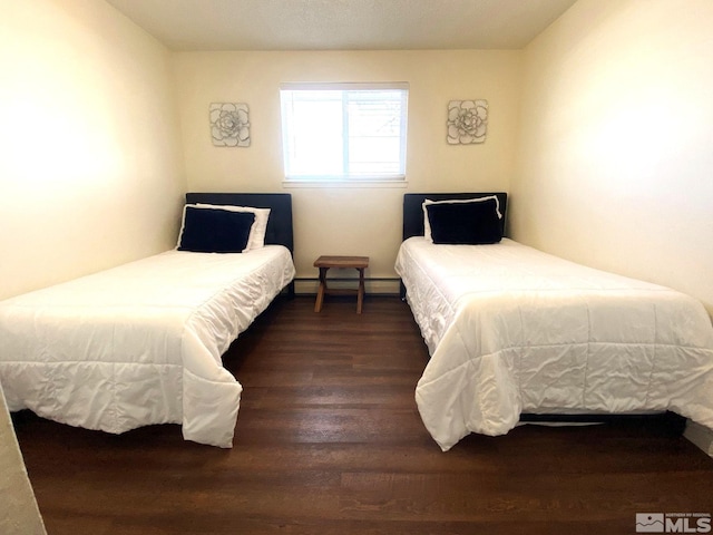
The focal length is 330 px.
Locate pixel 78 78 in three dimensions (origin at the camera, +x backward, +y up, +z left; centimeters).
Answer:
(-201, 113, 167)

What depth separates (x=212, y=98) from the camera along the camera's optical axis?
10.2 ft

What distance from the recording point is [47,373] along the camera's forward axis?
1342mm

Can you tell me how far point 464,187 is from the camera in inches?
129

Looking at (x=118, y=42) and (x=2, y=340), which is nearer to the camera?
(x=2, y=340)

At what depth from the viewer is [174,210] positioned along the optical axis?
3.07 meters

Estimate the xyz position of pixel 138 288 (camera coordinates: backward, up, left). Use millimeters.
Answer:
(-1674, -103, 1091)

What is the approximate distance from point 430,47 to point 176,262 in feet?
9.08

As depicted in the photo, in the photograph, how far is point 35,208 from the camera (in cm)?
176

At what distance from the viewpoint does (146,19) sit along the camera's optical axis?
2.46m

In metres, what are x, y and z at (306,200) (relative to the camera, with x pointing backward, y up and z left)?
(-3.30, 0.67, 0.49)

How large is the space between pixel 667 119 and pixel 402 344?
6.13 feet

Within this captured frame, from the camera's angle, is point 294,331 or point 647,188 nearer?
point 647,188

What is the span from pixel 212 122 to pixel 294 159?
0.82 meters

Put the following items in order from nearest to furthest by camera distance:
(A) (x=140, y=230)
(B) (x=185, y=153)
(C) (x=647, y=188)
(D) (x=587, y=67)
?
(C) (x=647, y=188) → (D) (x=587, y=67) → (A) (x=140, y=230) → (B) (x=185, y=153)

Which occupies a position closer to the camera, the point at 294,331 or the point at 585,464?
the point at 585,464

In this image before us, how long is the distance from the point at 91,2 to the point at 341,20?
63.1 inches

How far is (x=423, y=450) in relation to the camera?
4.62 feet

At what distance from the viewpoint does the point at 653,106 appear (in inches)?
65.3

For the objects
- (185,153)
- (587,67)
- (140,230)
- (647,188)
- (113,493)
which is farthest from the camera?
(185,153)

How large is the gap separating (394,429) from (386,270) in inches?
80.2

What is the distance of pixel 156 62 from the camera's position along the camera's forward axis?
9.20 ft

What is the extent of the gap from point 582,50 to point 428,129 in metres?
1.26
